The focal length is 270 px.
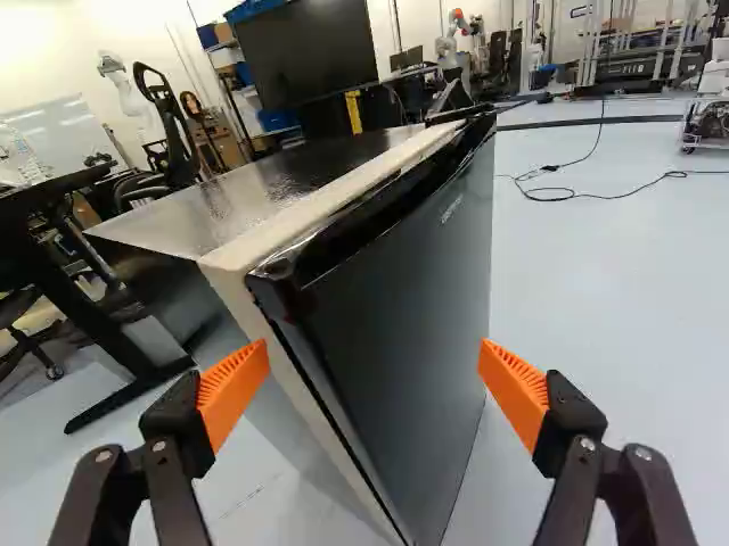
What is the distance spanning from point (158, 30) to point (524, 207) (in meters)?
4.765

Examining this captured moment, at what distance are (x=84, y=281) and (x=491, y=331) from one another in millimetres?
2891

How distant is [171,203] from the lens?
1.188 feet

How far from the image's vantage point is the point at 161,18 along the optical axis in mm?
3211

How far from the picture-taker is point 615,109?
3.567 metres

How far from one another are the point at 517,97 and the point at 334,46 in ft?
15.217

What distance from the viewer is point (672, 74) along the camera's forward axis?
358.0 centimetres

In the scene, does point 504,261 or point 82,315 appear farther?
point 504,261

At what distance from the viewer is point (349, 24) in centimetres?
304.7

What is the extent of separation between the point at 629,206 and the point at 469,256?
190.4 cm

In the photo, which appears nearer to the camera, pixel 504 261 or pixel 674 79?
pixel 504 261

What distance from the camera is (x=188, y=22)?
337.8cm

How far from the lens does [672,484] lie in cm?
8.8

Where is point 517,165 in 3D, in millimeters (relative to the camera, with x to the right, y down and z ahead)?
(1380, -1158, 2640)

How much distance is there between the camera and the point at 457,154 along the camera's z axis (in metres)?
0.344

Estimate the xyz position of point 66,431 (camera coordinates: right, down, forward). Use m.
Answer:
(-1.271, 0.606, 1.067)

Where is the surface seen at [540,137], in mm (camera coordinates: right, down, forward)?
(2007, -1799, 3293)

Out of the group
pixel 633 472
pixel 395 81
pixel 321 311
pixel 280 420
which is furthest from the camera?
pixel 395 81

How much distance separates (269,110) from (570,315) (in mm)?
4497

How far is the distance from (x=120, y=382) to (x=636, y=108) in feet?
18.866

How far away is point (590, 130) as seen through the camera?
310.9 cm

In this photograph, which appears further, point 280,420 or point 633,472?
point 280,420

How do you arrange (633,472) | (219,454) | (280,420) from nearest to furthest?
(633,472) → (280,420) → (219,454)
